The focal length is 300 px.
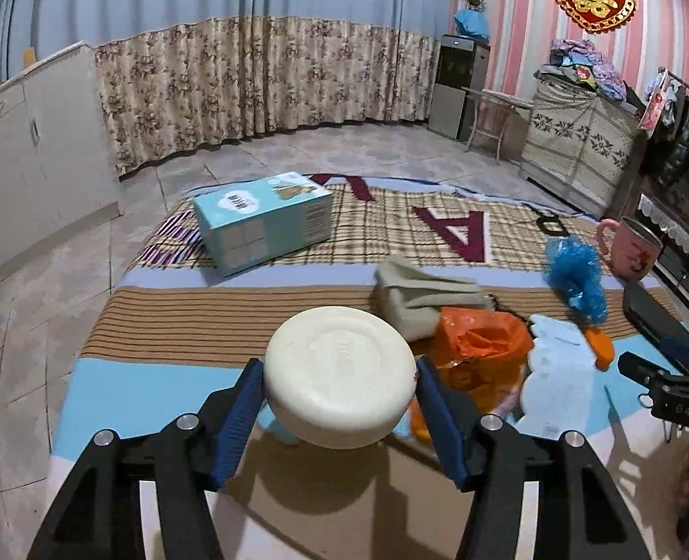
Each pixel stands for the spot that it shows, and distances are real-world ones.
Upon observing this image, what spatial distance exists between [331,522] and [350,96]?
2724mm

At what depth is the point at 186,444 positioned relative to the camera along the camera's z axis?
0.06 meters

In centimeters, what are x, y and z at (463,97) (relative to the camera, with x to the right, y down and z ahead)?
(107.2, -163.6, 221.1)

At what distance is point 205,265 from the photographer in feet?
0.80

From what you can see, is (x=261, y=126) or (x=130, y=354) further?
(x=261, y=126)

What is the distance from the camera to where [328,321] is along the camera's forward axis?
0.393 feet

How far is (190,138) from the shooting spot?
1.74 meters

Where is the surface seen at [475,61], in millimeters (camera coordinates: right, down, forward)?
(1165, -1938, 1978)

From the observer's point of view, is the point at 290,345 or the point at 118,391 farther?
the point at 118,391

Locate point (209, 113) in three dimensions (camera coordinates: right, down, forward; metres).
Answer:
(-0.917, -1.149, 1.710)

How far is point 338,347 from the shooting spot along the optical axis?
0.365ft

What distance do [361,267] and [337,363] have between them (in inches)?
6.03

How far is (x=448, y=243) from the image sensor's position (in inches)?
11.59

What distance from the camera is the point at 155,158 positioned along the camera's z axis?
1.66 metres

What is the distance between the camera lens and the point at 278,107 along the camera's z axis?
1996 mm

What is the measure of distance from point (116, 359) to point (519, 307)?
32.2 cm

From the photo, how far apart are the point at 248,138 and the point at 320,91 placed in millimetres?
686

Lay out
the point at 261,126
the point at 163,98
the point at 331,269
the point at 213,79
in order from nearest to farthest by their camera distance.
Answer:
the point at 331,269 → the point at 163,98 → the point at 213,79 → the point at 261,126

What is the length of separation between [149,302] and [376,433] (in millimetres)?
202

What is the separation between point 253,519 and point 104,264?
1253 millimetres

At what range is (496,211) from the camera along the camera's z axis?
14.08 inches

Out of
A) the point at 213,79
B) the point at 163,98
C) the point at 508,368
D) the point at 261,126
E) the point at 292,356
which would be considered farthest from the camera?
the point at 261,126

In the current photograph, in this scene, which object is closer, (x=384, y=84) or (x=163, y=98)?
(x=163, y=98)
